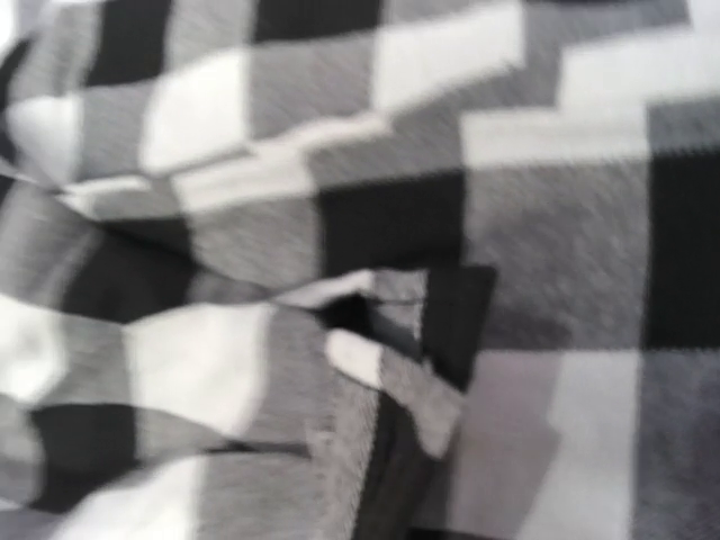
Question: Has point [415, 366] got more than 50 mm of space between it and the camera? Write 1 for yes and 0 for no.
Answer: 1

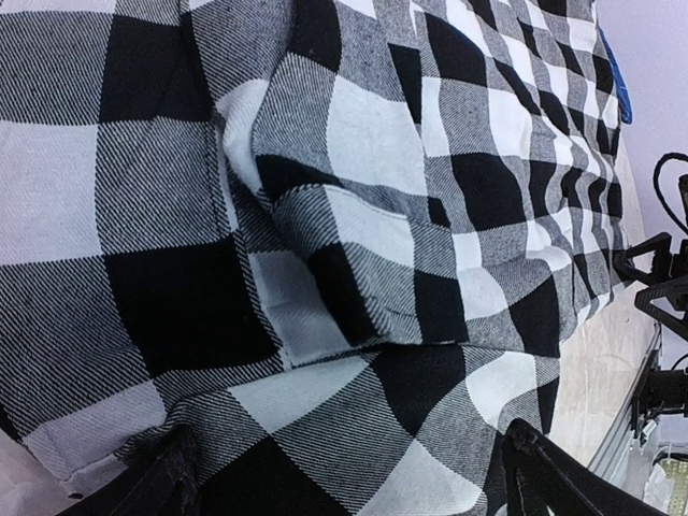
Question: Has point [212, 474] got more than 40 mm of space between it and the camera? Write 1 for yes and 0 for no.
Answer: 1

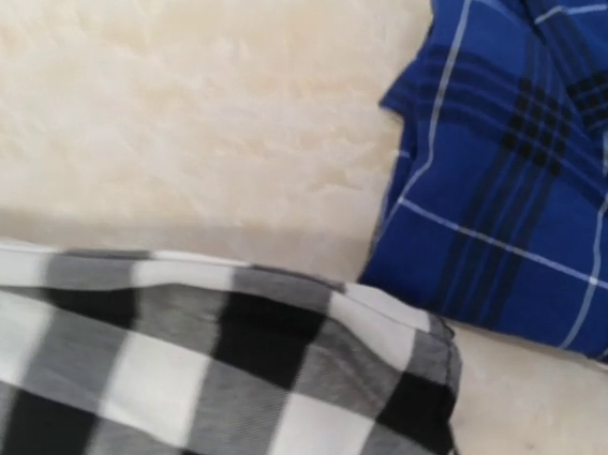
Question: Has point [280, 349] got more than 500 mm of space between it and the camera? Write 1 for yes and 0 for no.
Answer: 0

